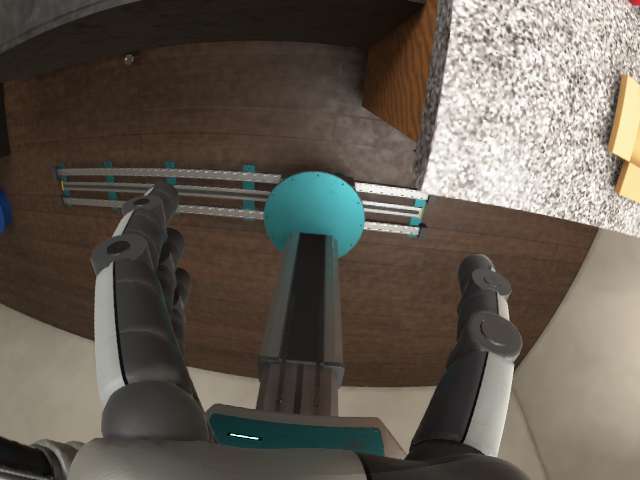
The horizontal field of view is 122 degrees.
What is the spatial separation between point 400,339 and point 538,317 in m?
1.19

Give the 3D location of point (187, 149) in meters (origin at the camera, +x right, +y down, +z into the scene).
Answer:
(-0.667, -0.456, 1.361)

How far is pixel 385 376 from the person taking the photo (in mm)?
2211

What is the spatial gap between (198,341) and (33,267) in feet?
5.75

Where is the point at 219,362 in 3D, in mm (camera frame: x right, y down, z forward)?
(-808, 985, 2180)

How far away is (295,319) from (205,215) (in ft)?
3.16

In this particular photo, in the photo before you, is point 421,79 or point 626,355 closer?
point 421,79

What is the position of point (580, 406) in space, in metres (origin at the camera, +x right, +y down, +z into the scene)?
(1.899, 1.214, 1.347)

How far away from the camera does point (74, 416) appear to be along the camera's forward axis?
151.8 centimetres

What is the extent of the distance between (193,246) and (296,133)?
882 mm

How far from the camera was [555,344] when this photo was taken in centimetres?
180.9

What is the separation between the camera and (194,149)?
1362 millimetres

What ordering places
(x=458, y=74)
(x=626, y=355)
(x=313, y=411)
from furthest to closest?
1. (x=626, y=355)
2. (x=313, y=411)
3. (x=458, y=74)

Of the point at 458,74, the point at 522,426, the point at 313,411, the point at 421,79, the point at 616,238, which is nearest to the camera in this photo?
the point at 458,74

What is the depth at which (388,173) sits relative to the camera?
140.9 cm

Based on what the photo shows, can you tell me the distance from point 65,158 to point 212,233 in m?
1.13

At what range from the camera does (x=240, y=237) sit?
1.60 m

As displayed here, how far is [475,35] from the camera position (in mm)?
264

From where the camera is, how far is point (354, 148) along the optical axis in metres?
1.35

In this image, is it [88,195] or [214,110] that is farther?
[88,195]

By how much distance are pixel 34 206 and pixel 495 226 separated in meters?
3.17

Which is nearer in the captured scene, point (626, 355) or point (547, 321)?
point (626, 355)

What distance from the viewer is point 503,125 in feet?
1.04
